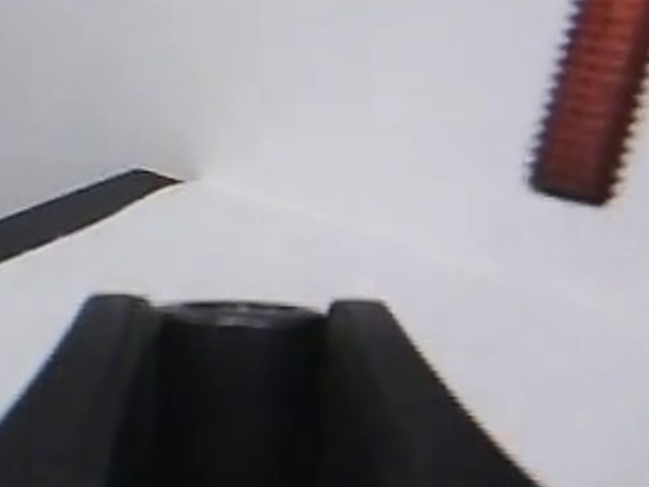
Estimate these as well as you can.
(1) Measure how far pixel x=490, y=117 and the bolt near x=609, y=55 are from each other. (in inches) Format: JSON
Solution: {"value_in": 27.2}
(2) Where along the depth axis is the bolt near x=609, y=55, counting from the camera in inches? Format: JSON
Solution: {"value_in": 4.5}
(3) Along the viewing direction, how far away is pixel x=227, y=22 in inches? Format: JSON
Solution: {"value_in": 34.3}
